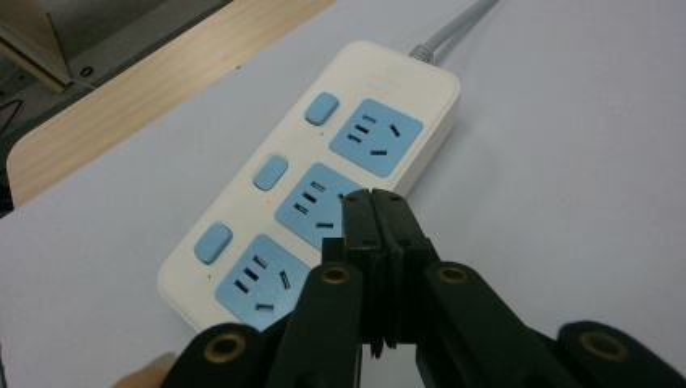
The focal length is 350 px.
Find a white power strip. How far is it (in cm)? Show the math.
Position in the image: (361, 133)
Edge pixels: (197, 329), (423, 63)
Size in the image = √((423 − 197)² + (329 − 63)²) = 349 px
Physical size ≈ 16.3 cm
Depth = focal length × physical size ÷ size in the image = 350 × 16.3 ÷ 349 = 16.3 cm
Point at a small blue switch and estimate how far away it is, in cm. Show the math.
Position in the image: (275, 167)
Edge pixels: (258, 187), (283, 159)
Size in the image = √((283 − 258)² + (187 − 159)²) = 38 px
Physical size ≈ 1.8 cm
Depth = focal length × physical size ÷ size in the image = 350 × 1.8 ÷ 38 = 16.6 cm
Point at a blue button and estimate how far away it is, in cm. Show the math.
Position in the image: (324, 104)
Edge pixels: (309, 121), (334, 96)
Size in the image = √((334 − 309)² + (121 − 96)²) = 35 px
Physical size ≈ 1.8 cm
Depth = focal length × physical size ÷ size in the image = 350 × 1.8 ÷ 35 = 18.0 cm
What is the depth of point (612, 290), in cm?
14.8
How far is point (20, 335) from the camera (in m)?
0.194
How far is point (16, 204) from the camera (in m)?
0.265
